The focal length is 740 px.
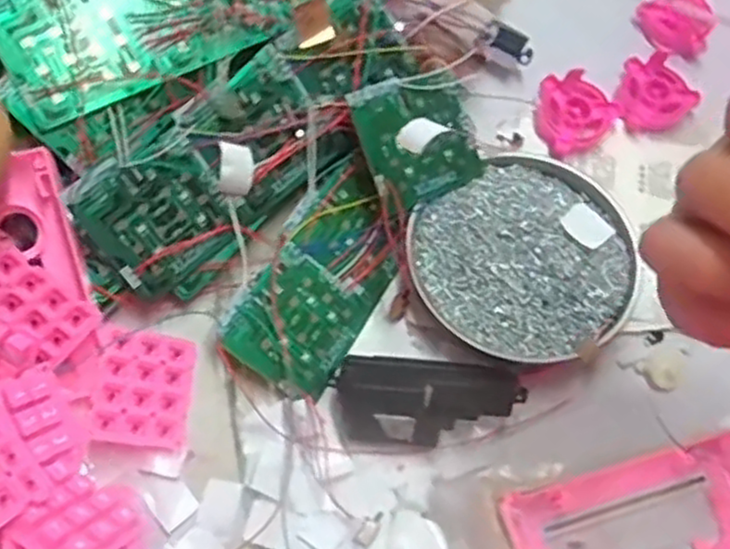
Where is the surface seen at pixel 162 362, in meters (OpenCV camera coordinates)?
(-0.108, 0.047, 0.394)

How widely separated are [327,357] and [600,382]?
0.16 metres

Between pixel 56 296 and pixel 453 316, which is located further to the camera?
pixel 453 316

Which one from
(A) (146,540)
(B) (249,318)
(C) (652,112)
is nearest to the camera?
(A) (146,540)

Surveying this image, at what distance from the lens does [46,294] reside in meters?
0.37

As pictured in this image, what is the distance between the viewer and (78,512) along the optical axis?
0.34 m

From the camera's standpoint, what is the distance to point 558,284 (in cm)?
44.1

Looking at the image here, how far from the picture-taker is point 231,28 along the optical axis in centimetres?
41.7

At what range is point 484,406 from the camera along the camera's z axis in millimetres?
405

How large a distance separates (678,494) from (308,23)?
1.047 feet

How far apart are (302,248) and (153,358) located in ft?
0.34

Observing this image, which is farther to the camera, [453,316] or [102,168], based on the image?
[453,316]

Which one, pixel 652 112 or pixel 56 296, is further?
pixel 652 112

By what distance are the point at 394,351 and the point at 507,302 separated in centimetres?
7.3

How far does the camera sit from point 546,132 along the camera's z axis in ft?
1.61

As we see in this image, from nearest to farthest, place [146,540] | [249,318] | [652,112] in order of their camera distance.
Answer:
[146,540], [249,318], [652,112]

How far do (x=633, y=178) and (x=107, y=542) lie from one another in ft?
1.26

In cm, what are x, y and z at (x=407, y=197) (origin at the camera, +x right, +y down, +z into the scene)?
(2.5, -4.6, 43.9)

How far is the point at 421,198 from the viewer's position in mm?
443

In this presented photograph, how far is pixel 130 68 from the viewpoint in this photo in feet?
1.31

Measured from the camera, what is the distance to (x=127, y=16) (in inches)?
15.70

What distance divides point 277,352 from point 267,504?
0.08 metres

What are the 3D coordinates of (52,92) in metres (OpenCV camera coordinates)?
(-0.163, -0.095, 0.385)
